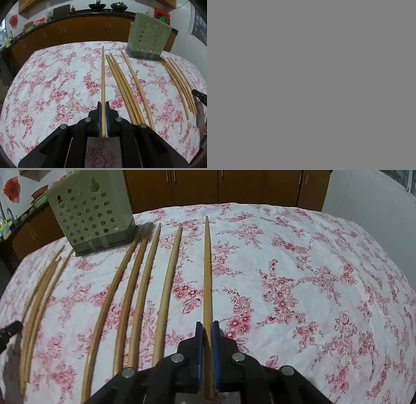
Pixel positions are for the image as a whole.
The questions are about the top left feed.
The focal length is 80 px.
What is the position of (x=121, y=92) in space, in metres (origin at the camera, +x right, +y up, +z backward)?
(0.035, -0.016, -0.149)

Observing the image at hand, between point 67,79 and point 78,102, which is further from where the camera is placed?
point 67,79

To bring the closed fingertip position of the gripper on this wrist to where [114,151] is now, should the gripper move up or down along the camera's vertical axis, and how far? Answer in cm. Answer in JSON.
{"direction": "down", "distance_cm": 6.3}

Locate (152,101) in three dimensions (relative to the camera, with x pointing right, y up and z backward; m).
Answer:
(0.100, -0.036, -0.138)

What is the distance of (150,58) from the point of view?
235 millimetres

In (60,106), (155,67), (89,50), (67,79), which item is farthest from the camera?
(89,50)

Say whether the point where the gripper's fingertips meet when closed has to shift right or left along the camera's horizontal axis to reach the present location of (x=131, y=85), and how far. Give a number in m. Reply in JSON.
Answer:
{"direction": "right", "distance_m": 0.061}

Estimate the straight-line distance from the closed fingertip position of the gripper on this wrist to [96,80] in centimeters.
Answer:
5.7

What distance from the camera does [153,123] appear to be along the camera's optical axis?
0.108 m

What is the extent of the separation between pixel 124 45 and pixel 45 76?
30.2 cm

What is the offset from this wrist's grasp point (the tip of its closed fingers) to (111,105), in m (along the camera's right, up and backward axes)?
(0.014, -0.003, -0.003)

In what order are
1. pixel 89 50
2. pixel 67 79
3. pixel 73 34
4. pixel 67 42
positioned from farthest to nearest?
pixel 67 42 > pixel 73 34 > pixel 89 50 > pixel 67 79

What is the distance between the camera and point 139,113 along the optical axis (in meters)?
0.120

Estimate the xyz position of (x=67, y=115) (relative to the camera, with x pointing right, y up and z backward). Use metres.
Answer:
(-0.059, -0.053, -0.117)

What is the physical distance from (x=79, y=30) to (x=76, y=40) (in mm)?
204

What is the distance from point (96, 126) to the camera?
0.069 metres

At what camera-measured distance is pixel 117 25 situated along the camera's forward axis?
1035 millimetres

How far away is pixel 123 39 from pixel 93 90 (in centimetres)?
140.8

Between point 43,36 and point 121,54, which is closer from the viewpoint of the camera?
point 121,54

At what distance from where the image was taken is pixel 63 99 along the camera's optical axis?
0.136 meters

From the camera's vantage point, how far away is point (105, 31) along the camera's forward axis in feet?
3.650

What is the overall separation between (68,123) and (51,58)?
8.92 inches

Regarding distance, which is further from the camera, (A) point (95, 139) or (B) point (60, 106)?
(B) point (60, 106)

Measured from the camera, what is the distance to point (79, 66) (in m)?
0.195

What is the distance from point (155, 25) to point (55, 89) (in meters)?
0.295

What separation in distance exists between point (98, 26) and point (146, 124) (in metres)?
1.368

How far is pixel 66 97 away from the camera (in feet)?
0.455
